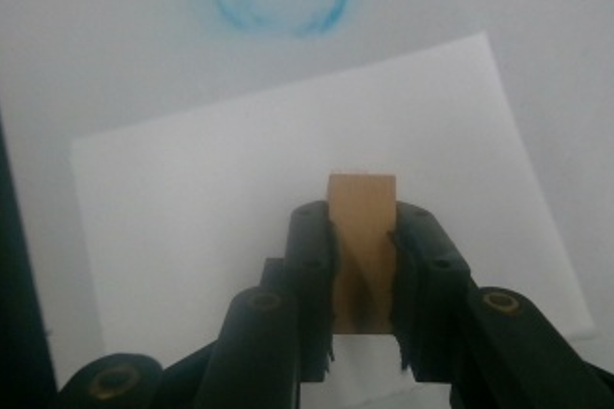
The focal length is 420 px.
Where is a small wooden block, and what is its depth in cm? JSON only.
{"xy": [360, 226], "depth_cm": 9.7}
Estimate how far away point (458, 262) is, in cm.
7.8
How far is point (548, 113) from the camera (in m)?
0.141
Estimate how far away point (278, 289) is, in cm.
7.6
